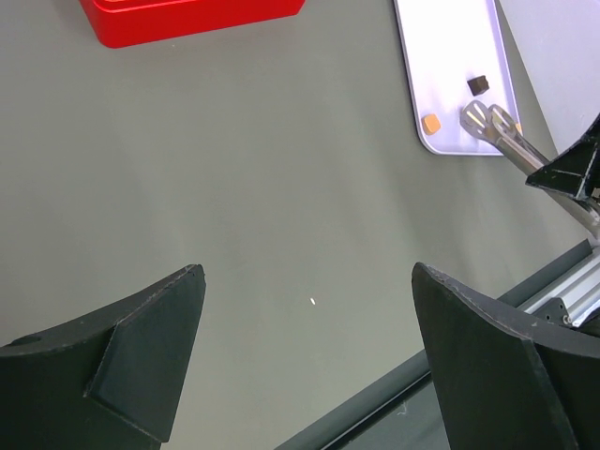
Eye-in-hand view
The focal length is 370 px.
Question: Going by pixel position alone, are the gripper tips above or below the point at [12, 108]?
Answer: Below.

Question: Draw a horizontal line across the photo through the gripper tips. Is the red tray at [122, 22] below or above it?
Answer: Above.

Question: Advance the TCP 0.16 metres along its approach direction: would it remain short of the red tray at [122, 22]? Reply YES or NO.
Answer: YES.

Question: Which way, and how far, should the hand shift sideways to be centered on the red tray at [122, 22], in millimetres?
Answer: Left: 173 millimetres.

